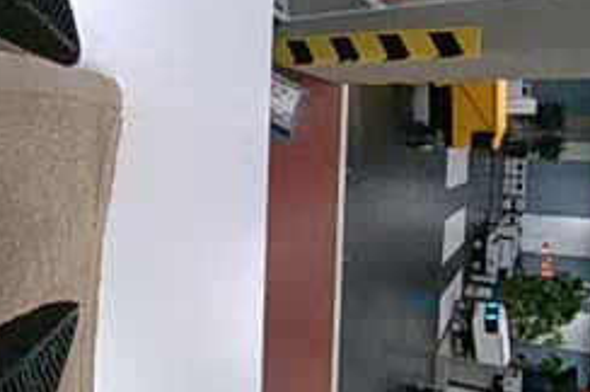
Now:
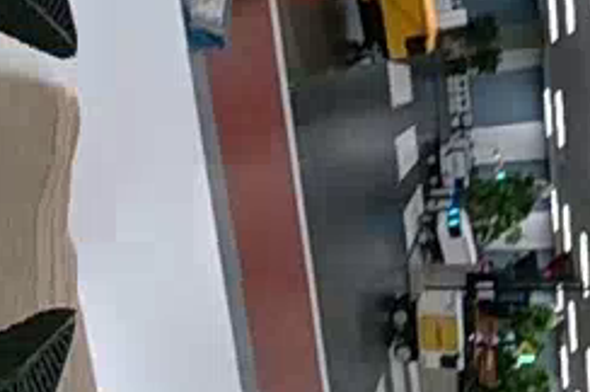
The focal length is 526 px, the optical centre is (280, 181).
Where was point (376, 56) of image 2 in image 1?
[438, 144]
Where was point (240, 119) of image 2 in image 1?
[293, 203]
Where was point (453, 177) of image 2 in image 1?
[497, 267]
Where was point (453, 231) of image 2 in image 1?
[489, 325]
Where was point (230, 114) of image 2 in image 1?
[284, 199]
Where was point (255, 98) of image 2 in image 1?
[311, 181]
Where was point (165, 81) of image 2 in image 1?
out of view
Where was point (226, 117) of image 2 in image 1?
[279, 202]
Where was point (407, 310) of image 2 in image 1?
out of view
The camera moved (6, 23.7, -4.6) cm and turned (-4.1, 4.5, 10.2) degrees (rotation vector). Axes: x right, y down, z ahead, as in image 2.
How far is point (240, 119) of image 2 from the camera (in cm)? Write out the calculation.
Same point in image 1: (293, 203)
Lens distortion: small
Without the rotation = (293, 203) rotated by (4.1, -4.5, -10.2) degrees = (252, 167)
Parallax in y = 167 − 119 = 48 px
Pixels from centre = 167 − 181 = -14 px
Depth = (focal length × move down − pixels from centre × move ahead) ÷ parallax = (526 × 23.7 − (-14) × (-4.6)) ÷ 48 = (12466.2 − 64.4) ÷ 48 = 12401.8 ÷ 48 = 258.4 cm
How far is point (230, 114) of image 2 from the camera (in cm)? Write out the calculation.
Same point in image 1: (284, 199)
Lens distortion: small
Without the rotation = (284, 199) rotated by (4.1, -4.5, -10.2) degrees = (243, 164)
Parallax in y = 164 − 114 = 50 px
Pixels from centre = 164 − 181 = -17 px
Depth = (focal length × move down − pixels from centre × move ahead) ÷ parallax = (526 × 23.7 − (-17) × (-4.6)) ÷ 50 = (12466.2 − 78.2) ÷ 50 = 12388 ÷ 50 = 247.8 cm
